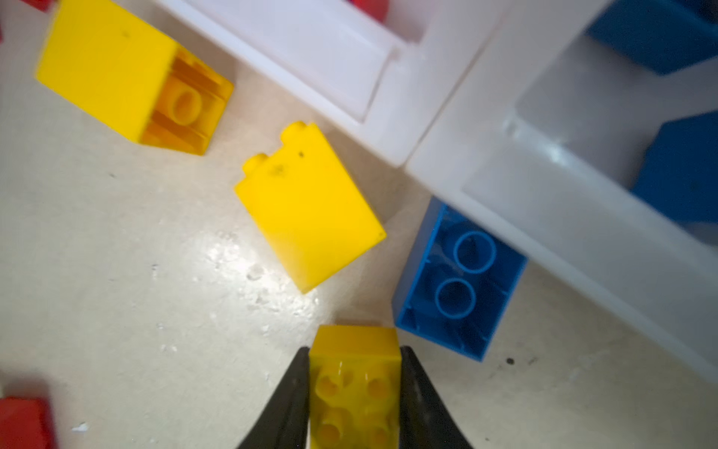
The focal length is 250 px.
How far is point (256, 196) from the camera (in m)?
0.078
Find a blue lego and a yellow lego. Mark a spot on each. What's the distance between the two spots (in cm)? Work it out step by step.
Blue lego: at (447, 293), depth ≈ 9.4 cm
Yellow lego: at (116, 67), depth ≈ 7.7 cm
Difference in the image plane ≈ 12.8 cm
Depth difference = 9.4 - 7.7 = 1.7 cm
Total distance = √(difference in the image plane² + depth difference²) = √(12.8² + 1.7²) = 12.9 cm
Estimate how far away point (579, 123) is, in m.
0.094
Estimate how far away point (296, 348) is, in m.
0.117
